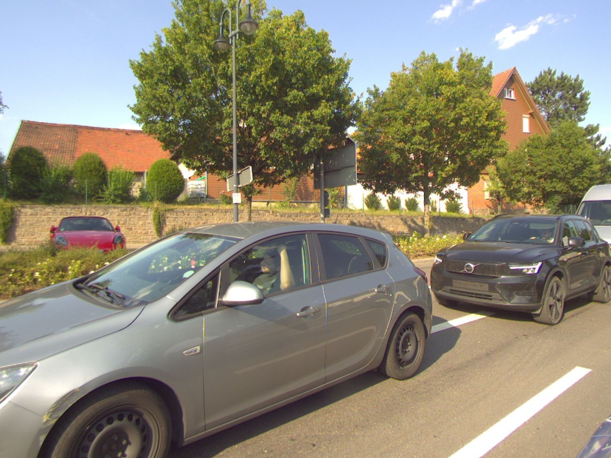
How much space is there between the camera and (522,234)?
27.0 ft

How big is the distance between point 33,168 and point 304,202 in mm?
16174

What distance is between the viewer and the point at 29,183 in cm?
1942

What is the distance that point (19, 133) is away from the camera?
36.4m

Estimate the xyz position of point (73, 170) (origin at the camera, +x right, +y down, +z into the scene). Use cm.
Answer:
(-1215, -292, 2082)

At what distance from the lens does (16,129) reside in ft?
120

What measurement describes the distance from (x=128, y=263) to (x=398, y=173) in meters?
15.7

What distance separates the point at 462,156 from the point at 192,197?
1566 centimetres

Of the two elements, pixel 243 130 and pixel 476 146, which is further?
pixel 476 146

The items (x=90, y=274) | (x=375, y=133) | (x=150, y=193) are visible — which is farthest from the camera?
(x=150, y=193)

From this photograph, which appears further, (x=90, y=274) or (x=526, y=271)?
(x=526, y=271)

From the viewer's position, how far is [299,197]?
93.3ft

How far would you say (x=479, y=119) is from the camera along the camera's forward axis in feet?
54.2

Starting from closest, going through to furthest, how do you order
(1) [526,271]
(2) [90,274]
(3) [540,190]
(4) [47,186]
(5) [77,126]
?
(2) [90,274]
(1) [526,271]
(4) [47,186]
(3) [540,190]
(5) [77,126]

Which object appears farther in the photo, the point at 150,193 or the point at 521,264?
the point at 150,193

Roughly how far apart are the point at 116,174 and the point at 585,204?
66.8ft

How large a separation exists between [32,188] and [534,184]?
26.9m

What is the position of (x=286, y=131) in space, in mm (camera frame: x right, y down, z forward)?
(-534, -2700, 11636)

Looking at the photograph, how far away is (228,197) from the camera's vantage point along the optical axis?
2600 cm

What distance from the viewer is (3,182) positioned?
18.8m

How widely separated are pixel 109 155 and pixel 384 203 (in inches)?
999

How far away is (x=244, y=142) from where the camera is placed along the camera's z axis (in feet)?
43.6

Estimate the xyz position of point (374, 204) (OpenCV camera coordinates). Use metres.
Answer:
(5.01, -1.74, 30.05)
